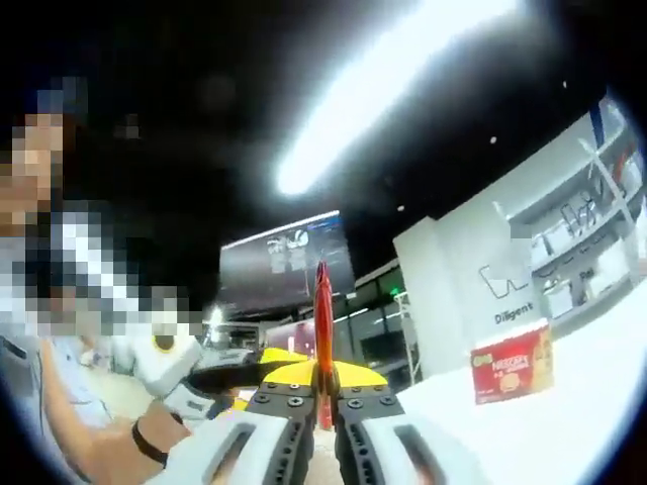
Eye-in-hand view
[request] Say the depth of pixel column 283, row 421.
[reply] 0.06 m
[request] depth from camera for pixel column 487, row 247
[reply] 2.13 m
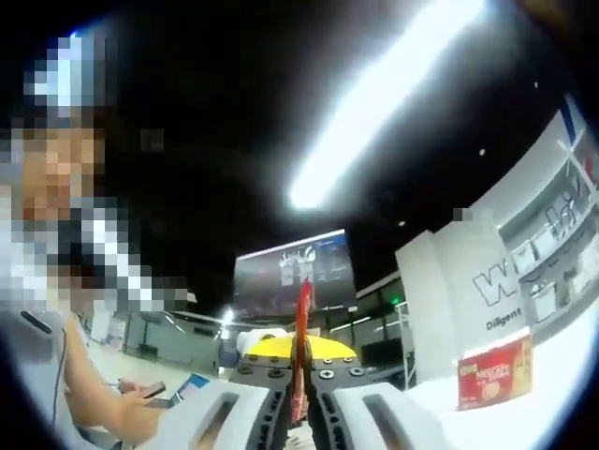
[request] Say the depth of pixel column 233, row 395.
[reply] 0.05 m
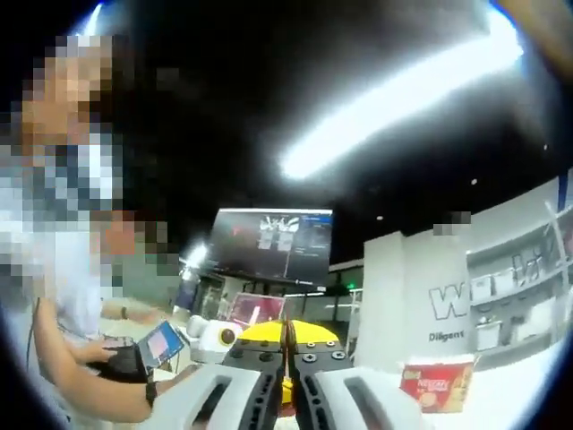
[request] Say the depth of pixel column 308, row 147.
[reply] 1.69 m
